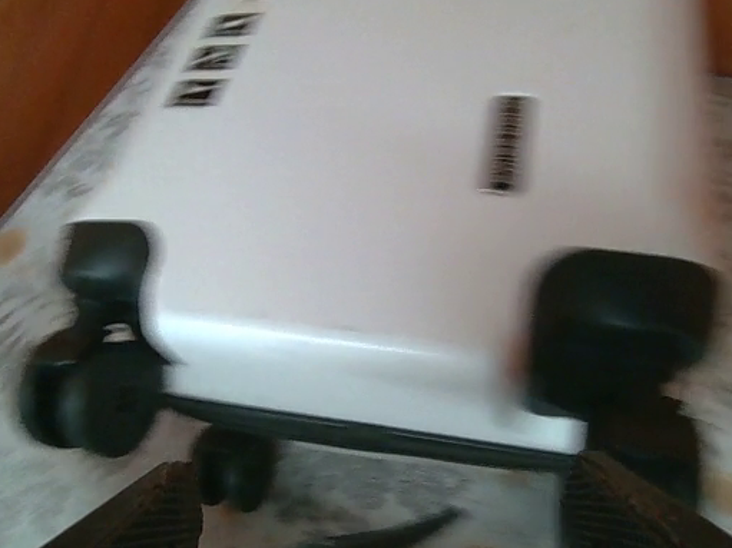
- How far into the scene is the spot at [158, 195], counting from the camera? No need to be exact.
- 27 centimeters.
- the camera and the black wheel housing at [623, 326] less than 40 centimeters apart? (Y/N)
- Y.
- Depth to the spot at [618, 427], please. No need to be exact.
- 20 centimeters.
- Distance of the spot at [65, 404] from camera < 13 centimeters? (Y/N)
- N.
